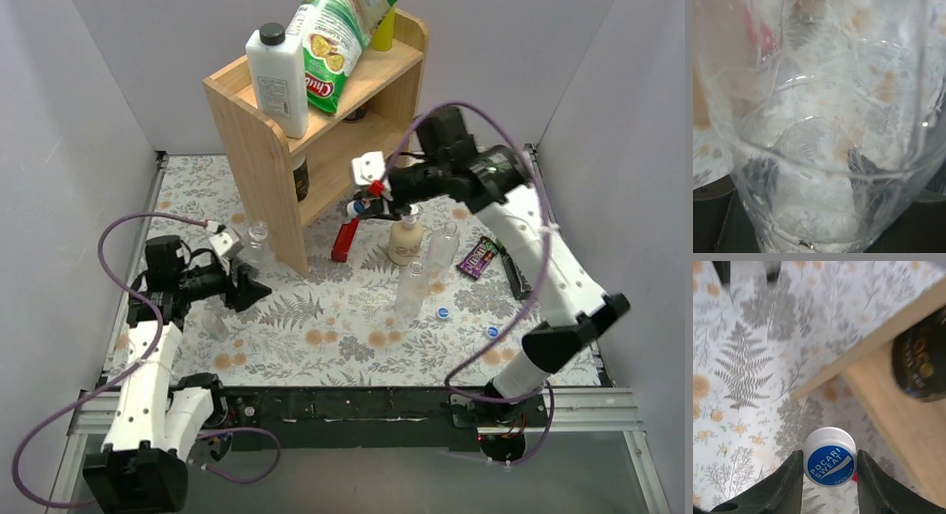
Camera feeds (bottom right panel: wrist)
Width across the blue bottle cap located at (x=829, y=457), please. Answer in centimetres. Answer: Close to 2.8 centimetres.
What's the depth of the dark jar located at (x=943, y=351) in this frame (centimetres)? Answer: About 25.9 centimetres from the camera.
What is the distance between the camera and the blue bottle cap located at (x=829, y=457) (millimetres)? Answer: Maybe 139 millimetres.
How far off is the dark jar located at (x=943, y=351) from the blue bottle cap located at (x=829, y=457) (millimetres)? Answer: Around 183 millimetres, point to point.
